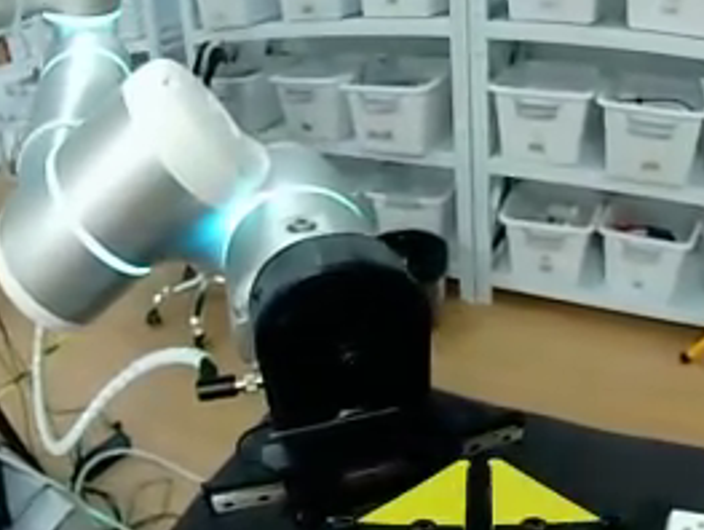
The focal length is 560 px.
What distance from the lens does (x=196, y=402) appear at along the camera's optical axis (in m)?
1.719

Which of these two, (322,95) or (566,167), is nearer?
(566,167)

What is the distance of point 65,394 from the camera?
1.822 meters

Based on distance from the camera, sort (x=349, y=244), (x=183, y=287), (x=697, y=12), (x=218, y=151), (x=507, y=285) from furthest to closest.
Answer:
1. (x=183, y=287)
2. (x=507, y=285)
3. (x=697, y=12)
4. (x=218, y=151)
5. (x=349, y=244)

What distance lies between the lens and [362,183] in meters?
2.048

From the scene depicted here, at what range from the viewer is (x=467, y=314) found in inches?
74.62

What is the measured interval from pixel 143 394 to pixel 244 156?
165.8 cm

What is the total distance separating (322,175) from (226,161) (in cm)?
7.7

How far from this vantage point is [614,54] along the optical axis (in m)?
1.610

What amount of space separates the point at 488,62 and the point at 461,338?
869 millimetres

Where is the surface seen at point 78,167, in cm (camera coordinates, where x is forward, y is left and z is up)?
(29.0, 15.7, 5.3)

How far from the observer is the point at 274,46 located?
7.818 feet

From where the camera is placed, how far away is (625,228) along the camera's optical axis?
1627 millimetres

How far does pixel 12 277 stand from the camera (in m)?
0.298

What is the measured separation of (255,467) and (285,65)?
6.830 ft

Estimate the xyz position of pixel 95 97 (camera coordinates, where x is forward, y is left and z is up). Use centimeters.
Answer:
(40.9, 21.2, 12.9)

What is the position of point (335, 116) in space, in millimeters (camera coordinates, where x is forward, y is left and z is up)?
(1835, 64, 488)

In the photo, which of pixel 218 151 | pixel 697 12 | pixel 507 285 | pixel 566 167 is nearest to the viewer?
pixel 218 151

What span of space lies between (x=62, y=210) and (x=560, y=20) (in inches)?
55.43

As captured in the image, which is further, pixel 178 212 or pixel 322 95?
pixel 322 95

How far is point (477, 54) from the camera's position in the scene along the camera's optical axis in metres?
1.501

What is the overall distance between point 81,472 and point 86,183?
1.515 m

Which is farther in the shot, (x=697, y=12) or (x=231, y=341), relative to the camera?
(x=231, y=341)
